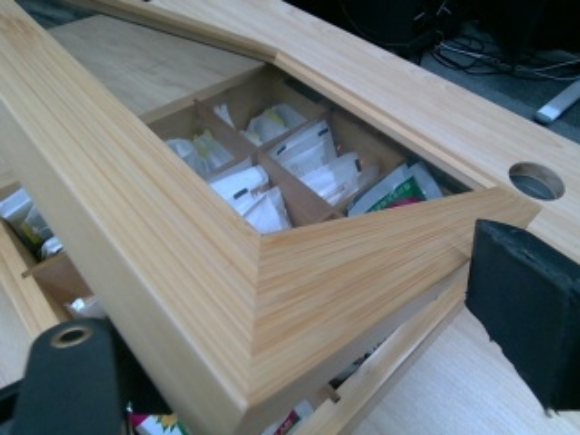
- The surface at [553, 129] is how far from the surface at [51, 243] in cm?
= 173.1
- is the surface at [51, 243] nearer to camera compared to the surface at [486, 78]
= yes
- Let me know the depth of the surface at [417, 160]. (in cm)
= 24.6
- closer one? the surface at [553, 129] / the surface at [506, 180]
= surface at [506, 180]
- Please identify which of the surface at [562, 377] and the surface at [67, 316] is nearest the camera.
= surface at [562, 377]
